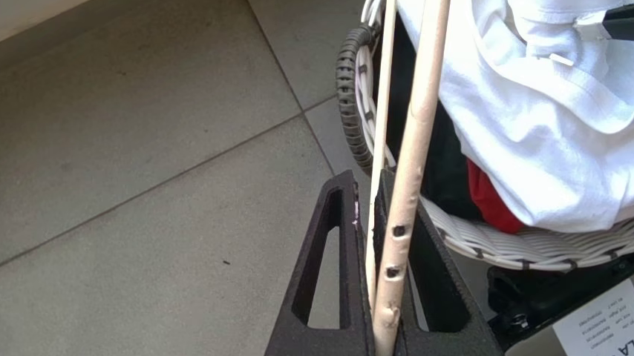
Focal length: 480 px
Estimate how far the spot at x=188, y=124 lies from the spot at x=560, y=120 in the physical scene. Approximately 51.7 cm
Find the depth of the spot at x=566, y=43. Approximately 33.5 cm
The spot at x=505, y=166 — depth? Approximately 36.5 cm
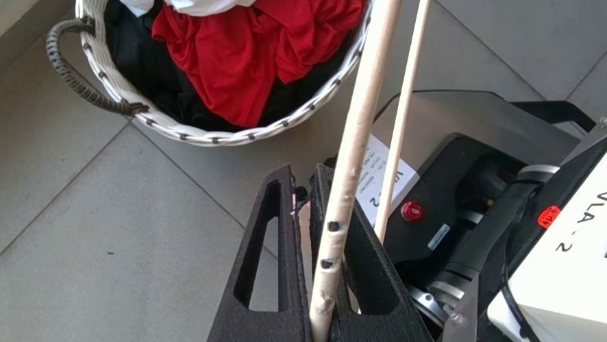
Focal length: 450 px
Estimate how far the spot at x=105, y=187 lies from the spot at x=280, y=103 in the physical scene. Approximately 41.6 cm
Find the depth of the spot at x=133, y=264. Approximately 79.2 cm
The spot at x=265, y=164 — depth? Approximately 85.0 cm
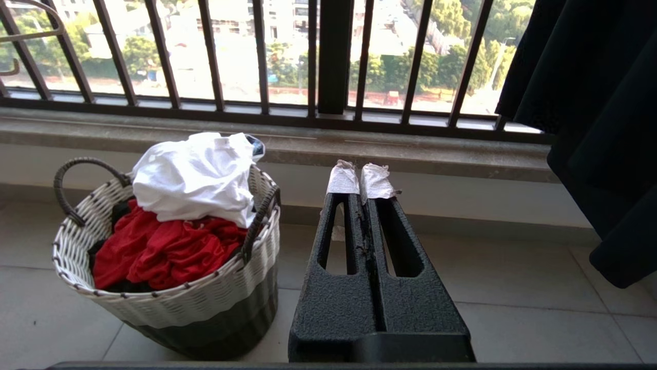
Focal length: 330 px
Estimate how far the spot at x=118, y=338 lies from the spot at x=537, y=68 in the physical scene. Approximately 93.9 cm
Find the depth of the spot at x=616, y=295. Approximately 89.6 cm
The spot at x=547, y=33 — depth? Approximately 42.2 cm
